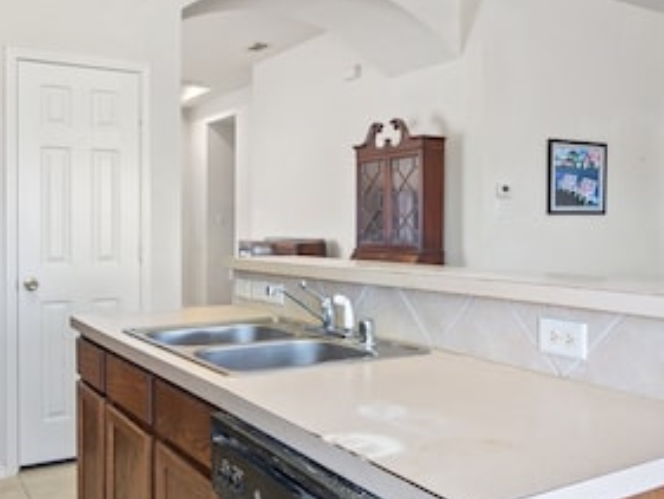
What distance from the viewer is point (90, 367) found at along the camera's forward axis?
2397 mm

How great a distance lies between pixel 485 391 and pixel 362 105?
15.8ft

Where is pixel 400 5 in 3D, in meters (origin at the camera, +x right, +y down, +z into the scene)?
(0.45, -1.60, 4.80)

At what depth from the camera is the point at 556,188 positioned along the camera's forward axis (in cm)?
534

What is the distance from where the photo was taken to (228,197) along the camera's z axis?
31.4ft

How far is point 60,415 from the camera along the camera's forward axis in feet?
12.2

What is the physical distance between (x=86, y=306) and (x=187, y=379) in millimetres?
2340

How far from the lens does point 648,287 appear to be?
1566 mm

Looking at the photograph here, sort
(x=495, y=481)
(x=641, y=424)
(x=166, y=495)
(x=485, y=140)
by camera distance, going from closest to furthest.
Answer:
(x=495, y=481) → (x=641, y=424) → (x=166, y=495) → (x=485, y=140)

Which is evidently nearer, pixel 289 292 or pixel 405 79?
pixel 289 292

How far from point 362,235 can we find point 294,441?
4.49m

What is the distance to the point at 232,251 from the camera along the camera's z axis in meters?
9.35

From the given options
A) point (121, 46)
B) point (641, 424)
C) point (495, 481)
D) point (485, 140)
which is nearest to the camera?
point (495, 481)

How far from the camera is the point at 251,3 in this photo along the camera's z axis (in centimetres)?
484

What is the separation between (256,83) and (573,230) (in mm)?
3808

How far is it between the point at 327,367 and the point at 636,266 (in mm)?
4765

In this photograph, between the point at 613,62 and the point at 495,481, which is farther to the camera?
the point at 613,62

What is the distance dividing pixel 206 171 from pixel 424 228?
5.10 m

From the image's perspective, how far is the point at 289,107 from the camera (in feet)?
23.5

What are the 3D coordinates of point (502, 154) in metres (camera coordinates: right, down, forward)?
(1.16, -0.65, 5.05)

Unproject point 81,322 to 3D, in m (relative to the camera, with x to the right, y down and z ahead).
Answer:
(-0.85, 0.25, 2.50)

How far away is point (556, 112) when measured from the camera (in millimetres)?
5334

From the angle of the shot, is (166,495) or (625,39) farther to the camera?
(625,39)
